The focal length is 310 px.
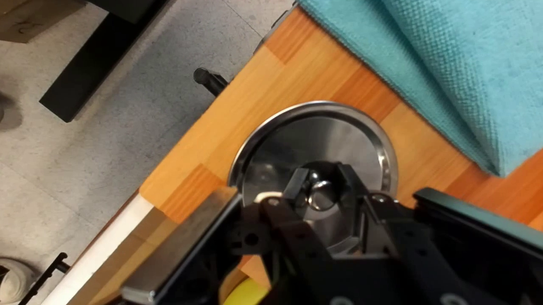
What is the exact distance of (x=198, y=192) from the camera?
0.177 meters

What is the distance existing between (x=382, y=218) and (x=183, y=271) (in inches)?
2.65

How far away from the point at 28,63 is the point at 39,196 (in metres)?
0.310

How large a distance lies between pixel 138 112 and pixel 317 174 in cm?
65.9

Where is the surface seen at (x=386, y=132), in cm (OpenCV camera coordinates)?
(6.5, -1.2, 17.8)

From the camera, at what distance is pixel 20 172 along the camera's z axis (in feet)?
2.417

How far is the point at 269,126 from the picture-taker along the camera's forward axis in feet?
0.542

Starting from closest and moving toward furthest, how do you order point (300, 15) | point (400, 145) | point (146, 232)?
point (300, 15) < point (400, 145) < point (146, 232)

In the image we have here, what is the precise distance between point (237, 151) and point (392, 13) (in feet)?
0.342

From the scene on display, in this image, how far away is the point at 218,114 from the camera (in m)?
0.168

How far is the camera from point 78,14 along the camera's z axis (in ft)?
2.206

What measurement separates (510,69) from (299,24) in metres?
0.108

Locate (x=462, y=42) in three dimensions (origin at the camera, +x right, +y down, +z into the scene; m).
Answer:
(0.088, -0.052, 0.145)

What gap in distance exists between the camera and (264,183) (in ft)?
0.581

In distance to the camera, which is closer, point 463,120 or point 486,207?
point 463,120

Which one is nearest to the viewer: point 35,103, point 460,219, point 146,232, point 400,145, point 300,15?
point 460,219

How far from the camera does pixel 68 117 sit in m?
0.693

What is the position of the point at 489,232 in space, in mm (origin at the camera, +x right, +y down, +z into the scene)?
(71, 26, 102)

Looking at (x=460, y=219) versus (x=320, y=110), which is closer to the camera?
(x=460, y=219)

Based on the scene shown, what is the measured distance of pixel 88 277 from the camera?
0.667 ft

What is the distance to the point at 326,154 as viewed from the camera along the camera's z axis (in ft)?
0.573

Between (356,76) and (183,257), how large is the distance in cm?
12.9

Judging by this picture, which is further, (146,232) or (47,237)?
(47,237)
